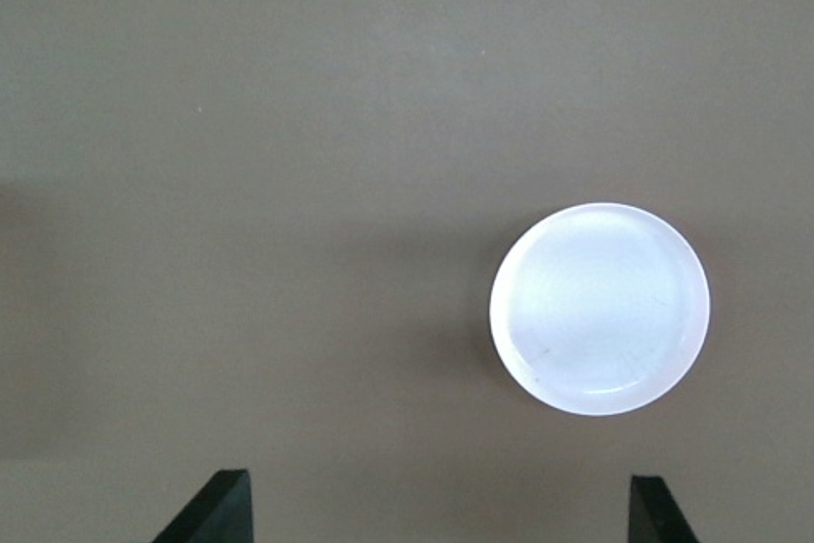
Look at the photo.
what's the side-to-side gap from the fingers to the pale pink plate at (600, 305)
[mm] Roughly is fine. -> Roughly 111 mm right for the pale pink plate at (600, 305).
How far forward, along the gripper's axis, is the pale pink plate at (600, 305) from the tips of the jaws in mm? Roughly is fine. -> About 392 mm.
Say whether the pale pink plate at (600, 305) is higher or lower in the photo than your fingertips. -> The pale pink plate at (600, 305) is higher in the photo.
